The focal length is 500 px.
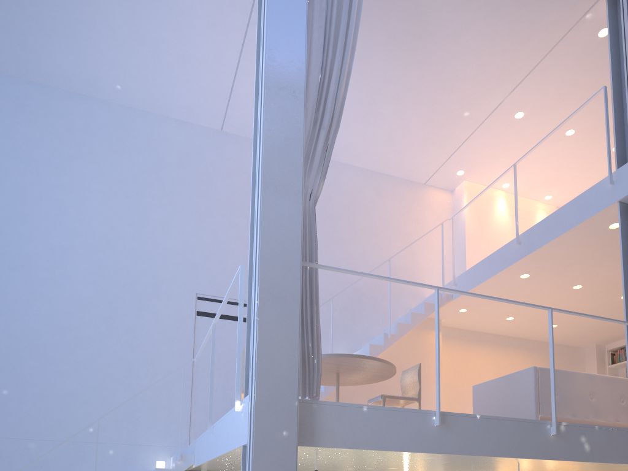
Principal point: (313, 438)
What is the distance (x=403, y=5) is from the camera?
2754 mm

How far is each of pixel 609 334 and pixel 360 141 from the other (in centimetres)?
272

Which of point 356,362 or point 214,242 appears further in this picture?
point 214,242

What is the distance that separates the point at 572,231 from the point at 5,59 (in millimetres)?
3581

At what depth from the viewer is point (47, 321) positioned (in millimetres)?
3174

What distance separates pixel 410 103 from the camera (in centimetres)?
343

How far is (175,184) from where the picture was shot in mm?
3550

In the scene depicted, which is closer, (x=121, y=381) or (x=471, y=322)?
(x=121, y=381)

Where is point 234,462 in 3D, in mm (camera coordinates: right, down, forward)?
(-399, 119, 2538)

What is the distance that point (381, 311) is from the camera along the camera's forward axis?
402cm

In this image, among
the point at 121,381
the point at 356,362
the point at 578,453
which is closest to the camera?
the point at 578,453

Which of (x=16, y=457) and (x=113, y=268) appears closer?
(x=16, y=457)

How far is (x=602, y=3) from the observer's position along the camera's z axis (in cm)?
272

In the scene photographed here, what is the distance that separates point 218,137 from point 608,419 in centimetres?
325

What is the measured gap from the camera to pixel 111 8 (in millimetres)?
2801

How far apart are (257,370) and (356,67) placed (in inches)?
104

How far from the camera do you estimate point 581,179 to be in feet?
13.8

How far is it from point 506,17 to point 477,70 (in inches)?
13.9

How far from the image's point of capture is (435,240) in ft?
14.0

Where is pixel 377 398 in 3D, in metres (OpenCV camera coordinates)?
(0.34, -0.21, 2.70)

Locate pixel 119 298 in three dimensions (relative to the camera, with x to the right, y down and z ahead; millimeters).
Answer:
(-1288, -926, 3337)

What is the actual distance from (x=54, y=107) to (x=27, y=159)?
429 millimetres

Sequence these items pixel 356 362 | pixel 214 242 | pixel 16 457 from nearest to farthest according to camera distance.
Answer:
pixel 356 362
pixel 16 457
pixel 214 242
